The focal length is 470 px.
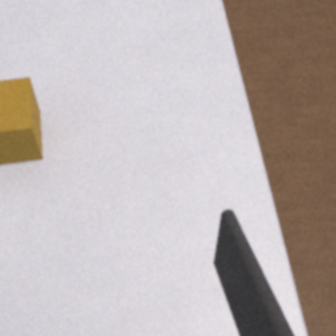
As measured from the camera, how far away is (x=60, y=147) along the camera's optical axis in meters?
0.338

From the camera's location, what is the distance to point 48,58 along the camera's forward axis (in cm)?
37.7

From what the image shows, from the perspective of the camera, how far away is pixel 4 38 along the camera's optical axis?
0.385 meters

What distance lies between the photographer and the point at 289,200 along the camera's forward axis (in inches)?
48.62

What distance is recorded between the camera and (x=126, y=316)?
285 millimetres

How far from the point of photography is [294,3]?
5.143 feet

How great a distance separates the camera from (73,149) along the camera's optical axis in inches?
13.28

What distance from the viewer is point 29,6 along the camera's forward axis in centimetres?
40.4

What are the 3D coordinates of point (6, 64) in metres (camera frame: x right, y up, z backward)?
(-0.133, 0.085, -0.371)

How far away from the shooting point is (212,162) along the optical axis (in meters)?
0.339
